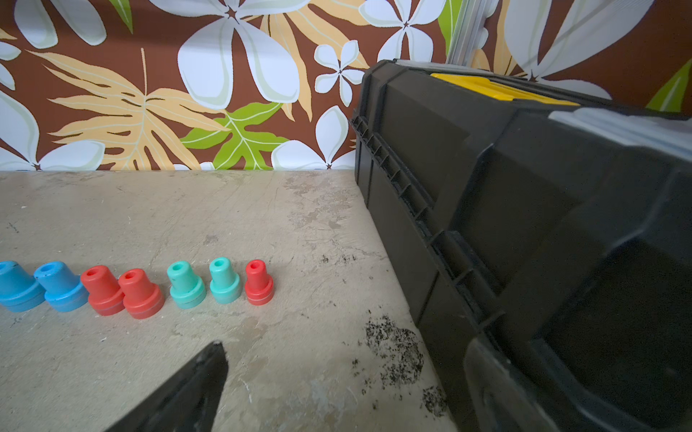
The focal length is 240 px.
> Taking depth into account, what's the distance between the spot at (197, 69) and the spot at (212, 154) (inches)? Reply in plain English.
Measured in 3D, the distance from the spot at (197, 69) to the spot at (212, 154) is 5.2 inches.
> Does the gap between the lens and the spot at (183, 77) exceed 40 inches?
no
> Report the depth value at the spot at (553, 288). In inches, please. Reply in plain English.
The range from the camera to the spot at (553, 288) is 3.7 inches.
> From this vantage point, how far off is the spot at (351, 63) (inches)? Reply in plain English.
Seen from the camera, the spot at (351, 63) lies at a depth of 16.7 inches.
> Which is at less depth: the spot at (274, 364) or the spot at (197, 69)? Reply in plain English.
Of the spot at (274, 364) and the spot at (197, 69), the lower depth value goes to the spot at (274, 364).
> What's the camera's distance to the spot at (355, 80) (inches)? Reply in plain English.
From the lens, the spot at (355, 80) is about 17.3 inches away.
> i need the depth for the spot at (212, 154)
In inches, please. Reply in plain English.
Relative to the camera, the spot at (212, 154) sits at a depth of 18.2 inches.
